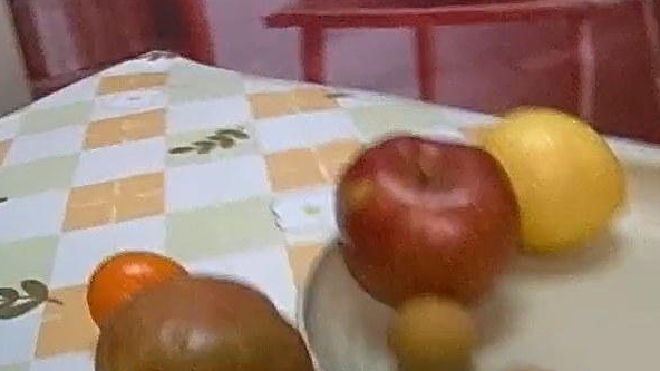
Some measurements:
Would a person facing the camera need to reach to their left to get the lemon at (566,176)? Yes
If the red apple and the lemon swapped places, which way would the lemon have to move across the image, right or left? Left
